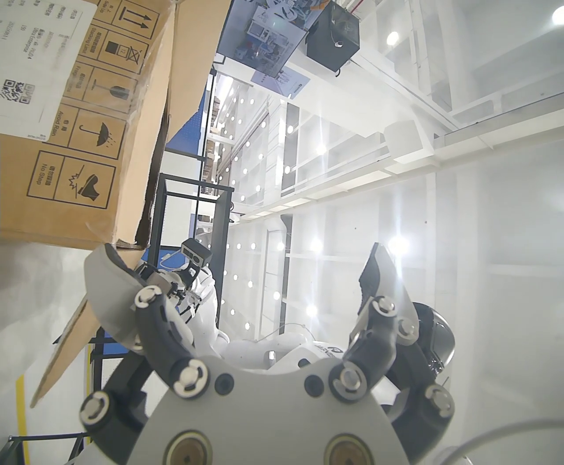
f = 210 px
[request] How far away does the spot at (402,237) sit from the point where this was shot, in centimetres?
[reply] 446.5
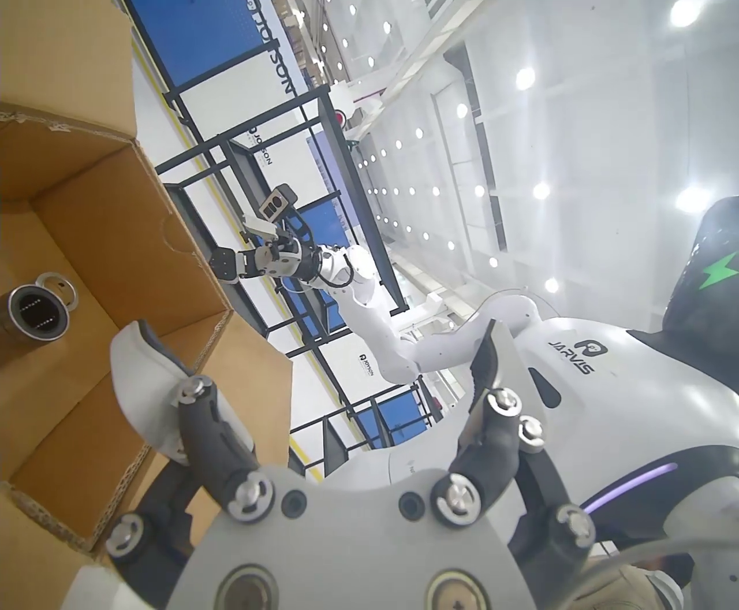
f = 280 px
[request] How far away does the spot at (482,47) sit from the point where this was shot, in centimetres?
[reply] 414.3
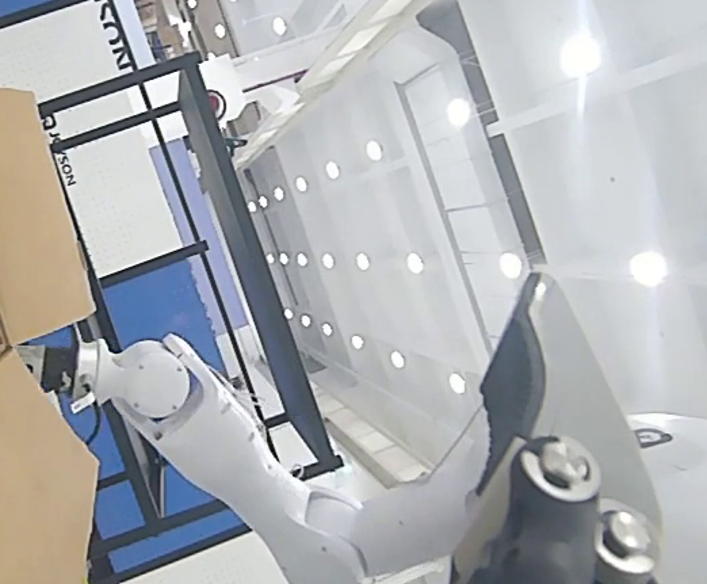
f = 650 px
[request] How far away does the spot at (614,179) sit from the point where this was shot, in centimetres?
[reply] 544.9
